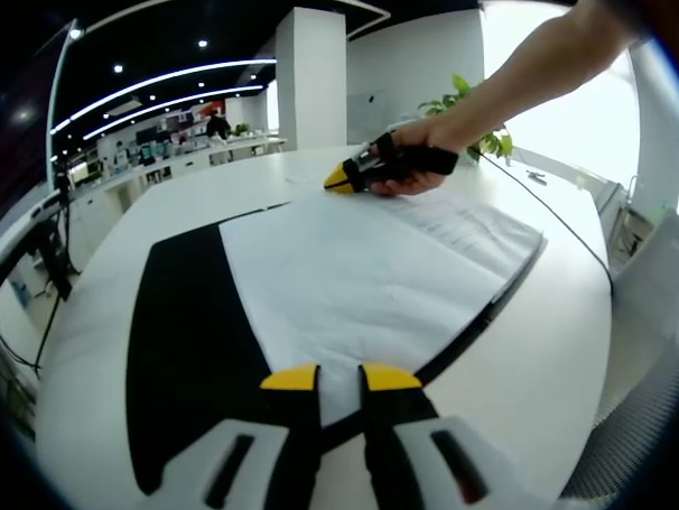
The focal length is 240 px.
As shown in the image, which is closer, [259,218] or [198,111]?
[259,218]

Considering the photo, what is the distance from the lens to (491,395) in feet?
0.317

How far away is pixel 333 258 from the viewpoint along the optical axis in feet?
0.704

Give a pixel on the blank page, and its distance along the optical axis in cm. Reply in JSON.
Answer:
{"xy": [361, 270], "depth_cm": 19.7}

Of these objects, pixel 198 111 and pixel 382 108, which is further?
pixel 198 111

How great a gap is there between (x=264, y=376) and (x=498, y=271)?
20.4cm

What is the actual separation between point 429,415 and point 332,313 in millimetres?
102

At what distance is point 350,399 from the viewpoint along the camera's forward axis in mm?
104

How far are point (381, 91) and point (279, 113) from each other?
151.0cm

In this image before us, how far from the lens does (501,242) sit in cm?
22.2

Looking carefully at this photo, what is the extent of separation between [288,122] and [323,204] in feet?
9.213

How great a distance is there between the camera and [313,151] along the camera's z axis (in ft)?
3.084

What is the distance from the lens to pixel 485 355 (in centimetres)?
12.1

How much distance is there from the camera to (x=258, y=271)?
0.667 ft

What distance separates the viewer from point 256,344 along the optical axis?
0.137m

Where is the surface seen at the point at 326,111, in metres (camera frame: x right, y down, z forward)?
(-0.162, -1.800, 2.569)

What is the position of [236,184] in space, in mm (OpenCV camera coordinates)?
(-244, -168, 507)
